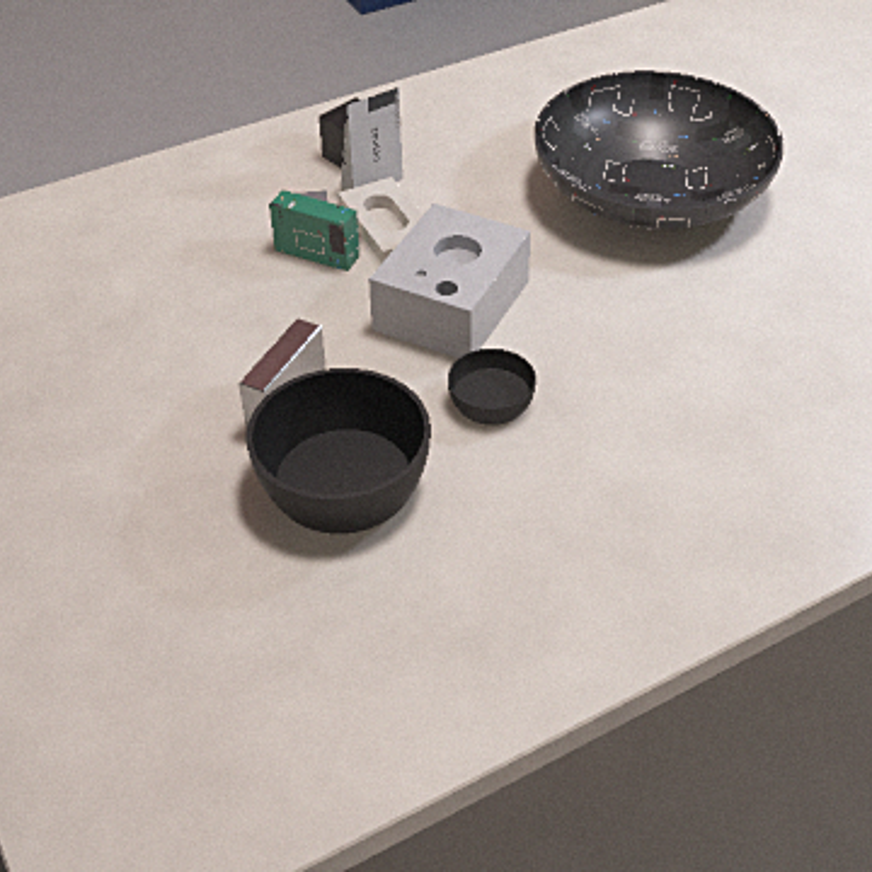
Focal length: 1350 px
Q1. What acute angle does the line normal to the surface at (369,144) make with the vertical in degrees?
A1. 90°

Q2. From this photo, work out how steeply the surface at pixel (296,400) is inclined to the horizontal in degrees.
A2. 80°

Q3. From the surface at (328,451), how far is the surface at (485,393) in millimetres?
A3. 140 millimeters

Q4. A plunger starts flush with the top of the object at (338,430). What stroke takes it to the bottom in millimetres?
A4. 51 millimeters

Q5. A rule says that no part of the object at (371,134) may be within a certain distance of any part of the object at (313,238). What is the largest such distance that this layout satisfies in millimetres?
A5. 79 millimeters

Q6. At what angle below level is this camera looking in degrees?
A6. 46°

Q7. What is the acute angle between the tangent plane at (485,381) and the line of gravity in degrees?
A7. 88°

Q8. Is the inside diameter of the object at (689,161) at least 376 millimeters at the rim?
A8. No

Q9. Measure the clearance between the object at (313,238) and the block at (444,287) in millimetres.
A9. 58 millimeters

